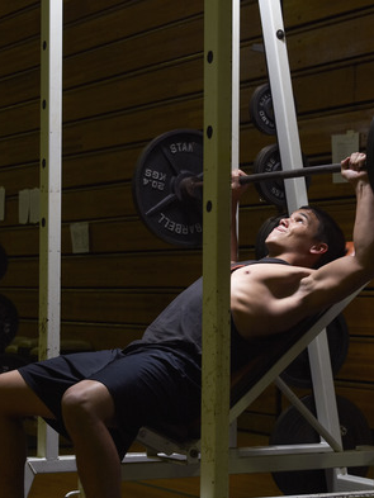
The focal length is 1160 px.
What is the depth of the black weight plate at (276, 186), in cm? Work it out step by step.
Edge pixels: (278, 143), (278, 208)
Actual span ≈ 18.4 cm
Apparent span = 208 - 143 = 65 px
Distance = focal length * actual span / apparent span = 1160 * 18.4 / 65 = 328.4 cm
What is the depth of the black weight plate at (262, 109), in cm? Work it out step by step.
Edge pixels: (262, 84), (269, 135)
Actual span ≈ 14.7 cm
Apparent span = sqrt((269 - 262)^2 + (135 - 84)^2) = 51 px
Distance = focal length * actual span / apparent span = 1160 * 14.7 / 51 = 334.4 cm
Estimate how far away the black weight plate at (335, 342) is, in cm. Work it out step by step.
Edge pixels: (346, 320), (285, 382)
Actual span ≈ 24.7 cm
Apparent span = sqrt((346 - 285)^2 + (382 - 320)^2) = 87 px
Distance = focal length * actual span / apparent span = 1160 * 24.7 / 87 = 329.3 cm
